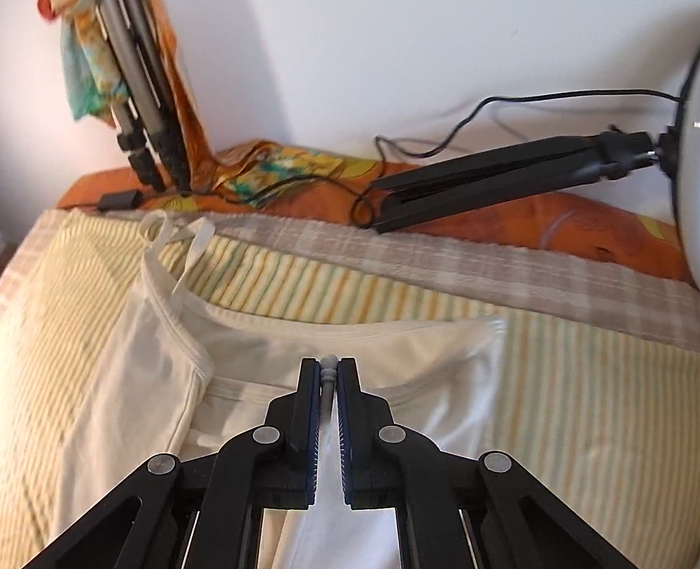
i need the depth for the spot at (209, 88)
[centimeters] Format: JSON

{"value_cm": 24.2}

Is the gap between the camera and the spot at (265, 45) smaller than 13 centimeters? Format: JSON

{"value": false}

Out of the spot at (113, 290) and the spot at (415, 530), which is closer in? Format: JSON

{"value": "spot at (415, 530)"}

